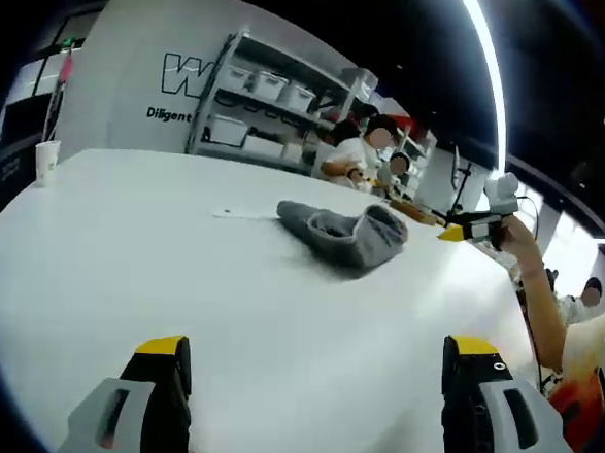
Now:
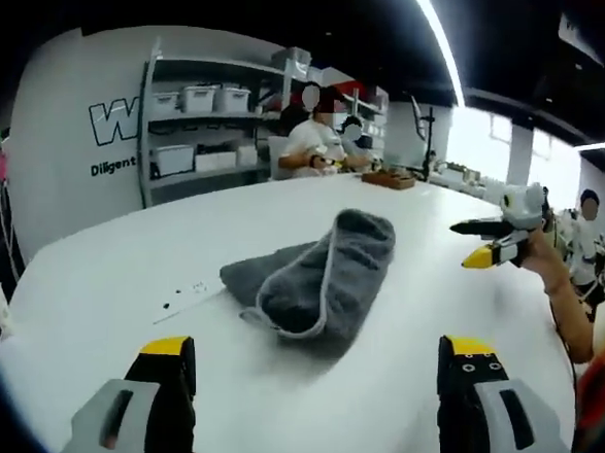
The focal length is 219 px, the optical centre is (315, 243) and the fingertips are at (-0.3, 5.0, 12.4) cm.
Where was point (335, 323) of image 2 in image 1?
[359, 250]
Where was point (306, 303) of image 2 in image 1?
[343, 230]
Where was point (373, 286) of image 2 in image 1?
[386, 254]
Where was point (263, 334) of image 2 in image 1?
[299, 247]
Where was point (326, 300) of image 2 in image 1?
[357, 232]
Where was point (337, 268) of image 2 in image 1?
[365, 226]
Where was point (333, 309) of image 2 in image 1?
[359, 241]
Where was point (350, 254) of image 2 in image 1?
[376, 226]
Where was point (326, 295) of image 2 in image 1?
[357, 231]
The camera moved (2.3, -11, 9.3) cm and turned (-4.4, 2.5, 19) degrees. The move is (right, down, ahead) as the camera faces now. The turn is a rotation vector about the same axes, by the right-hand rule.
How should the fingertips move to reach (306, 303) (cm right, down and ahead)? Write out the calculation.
In image 1: (343, 230)
Lens distortion: small
Without the rotation = (343, 230) rotated by (4.4, -2.5, -19) degrees = (325, 206)
Parallax in y = 206 - 303 = -97 px
Pixels from centre = 206 - 243 = -37 px
Depth = (focal length * move down - pixels from centre * move ahead) / parallax = (219 * (-11) - (-37) * 9.3) / (-97) = (-2409 - (-344.1)) / (-97) = -2064.9 / (-97) = 21.3 cm
Right of the camera: about -0.9 cm
Down from the camera: about 6.0 cm
From the fingertips = (right, down, depth) - fingertips = (-0.9, 6.0, 21.3) - (-0.3, 5.0, 12.4) = (-0.6, 1.0, 8.9) cm
Would closing now pinch that exact spot? no
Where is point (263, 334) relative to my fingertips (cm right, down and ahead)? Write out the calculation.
In image 1: (299, 247)
Lens distortion: too large to triangulate
Estimated depth: about 22.8 cm
Right of the camera: about -5.9 cm
Down from the camera: about 10.3 cm
From the fingertips = (right, down, depth) - fingertips = (-5.9, 10.3, 22.8) - (-0.3, 5.0, 12.4) = (-5.6, 5.3, 10.4) cm
Would closing now pinch that exact spot? no
